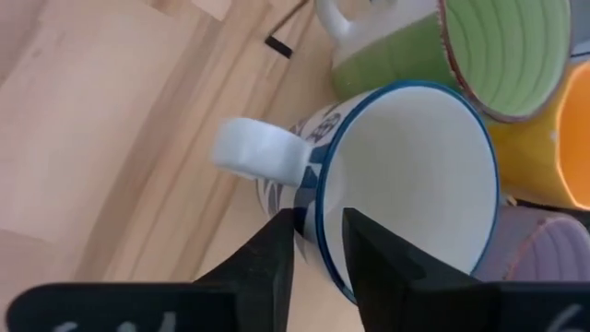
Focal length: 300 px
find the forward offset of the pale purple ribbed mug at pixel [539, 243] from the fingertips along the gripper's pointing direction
Depth-wise, along the approach, the pale purple ribbed mug at pixel [539, 243] lies in front of the fingers by 3 centimeters.
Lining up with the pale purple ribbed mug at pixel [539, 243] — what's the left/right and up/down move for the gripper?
Lining the jaws up with the pale purple ribbed mug at pixel [539, 243] requires a translation of 11 centimeters to the right and 3 centimeters down.
